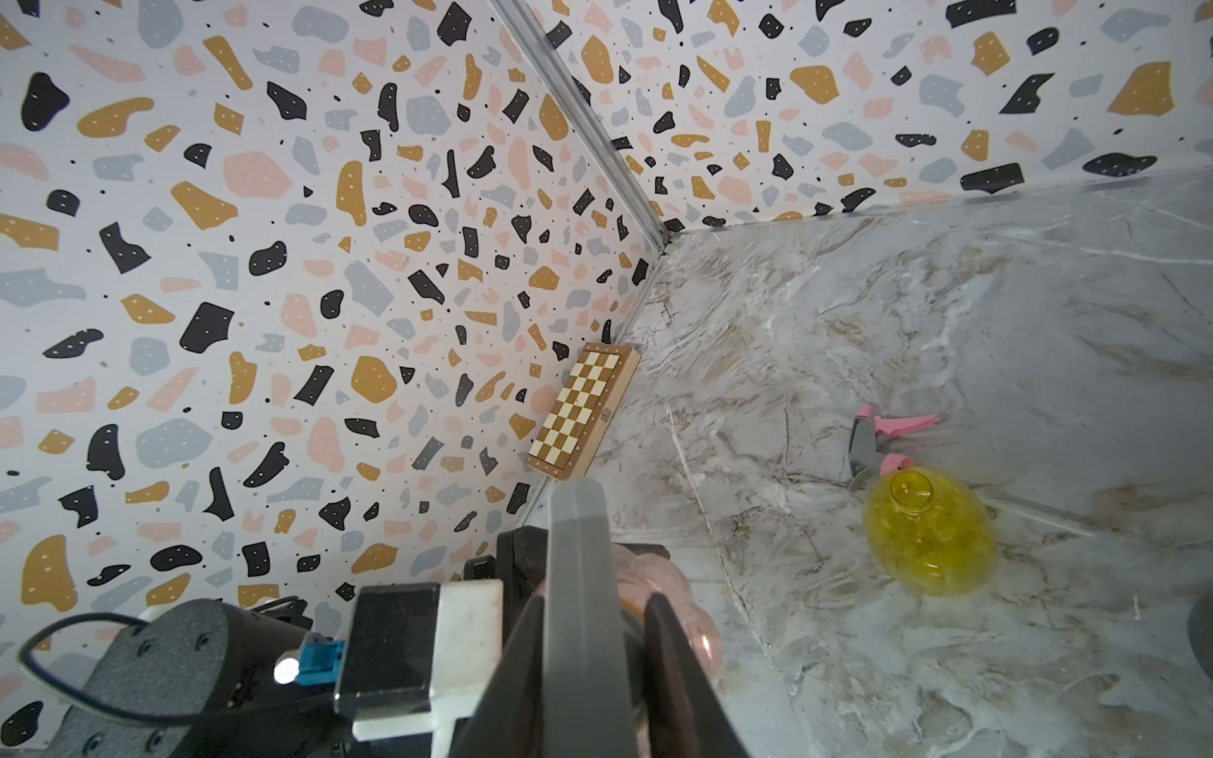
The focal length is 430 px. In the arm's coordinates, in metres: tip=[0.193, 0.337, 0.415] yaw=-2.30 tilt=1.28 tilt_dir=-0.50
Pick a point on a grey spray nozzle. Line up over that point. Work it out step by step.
Grey spray nozzle: at (580, 571)
Spot straight below the gripper: (600, 618)
Gap right in the picture ~ 0.009 m, after correcting for the viewing angle (in raw pixels, the point is left of the landing spot)
Gap up in the picture ~ 0.002 m
Picture right, in the arm's axes = (cos(yaw), sin(yaw)) = (cos(-2.30), sin(-2.30)) = (-0.666, -0.746)
Picture up, in the arm's axes = (-sin(yaw), cos(yaw)) = (0.746, -0.666)
Move = gap right * picture right + gap up * picture up = 0.009 * (-0.666, -0.746) + 0.002 * (0.746, -0.666) = (-0.005, -0.008) m
Goal = tip + move = (0.193, 0.337) + (-0.005, -0.008) = (0.188, 0.329) m
Distance to move = sqrt((-0.005)**2 + (-0.008)**2) = 0.009 m
Lined up before moving (within 0.02 m)? 0.009 < 0.02, so yes
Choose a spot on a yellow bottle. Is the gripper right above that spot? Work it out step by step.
Yellow bottle: at (929, 539)
Spot straight below the gripper: (600, 618)
Gap right in the picture ~ 0.069 m
Gap up in the picture ~ 0.101 m
Picture right, in the arm's axes = (cos(yaw), sin(yaw)) = (cos(-2.30), sin(-2.30)) = (-0.666, -0.746)
Picture up, in the arm's axes = (-sin(yaw), cos(yaw)) = (0.746, -0.666)
Move = gap right * picture right + gap up * picture up = 0.069 * (-0.666, -0.746) + 0.101 * (0.746, -0.666) = (0.029, -0.119) m
Goal = tip + move = (0.193, 0.337) + (0.029, -0.119) = (0.222, 0.218) m
Distance to move = sqrt(0.029**2 + (-0.119)**2) = 0.122 m
Lined up (within 0.02 m)? 0.122 >= 0.02, so no
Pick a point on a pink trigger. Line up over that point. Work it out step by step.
Pink trigger: at (865, 446)
Spot straight below the gripper: (600, 618)
Gap right in the picture ~ 0.057 m
Gap up in the picture ~ 0.224 m
Picture right, in the arm's axes = (cos(yaw), sin(yaw)) = (cos(-2.30), sin(-2.30)) = (-0.666, -0.746)
Picture up, in the arm's axes = (-sin(yaw), cos(yaw)) = (0.746, -0.666)
Move = gap right * picture right + gap up * picture up = 0.057 * (-0.666, -0.746) + 0.224 * (0.746, -0.666) = (0.129, -0.192) m
Goal = tip + move = (0.193, 0.337) + (0.129, -0.192) = (0.322, 0.145) m
Distance to move = sqrt(0.129**2 + (-0.192)**2) = 0.231 m
Lined up before moving (within 0.02 m)? 0.231 >= 0.02, so no
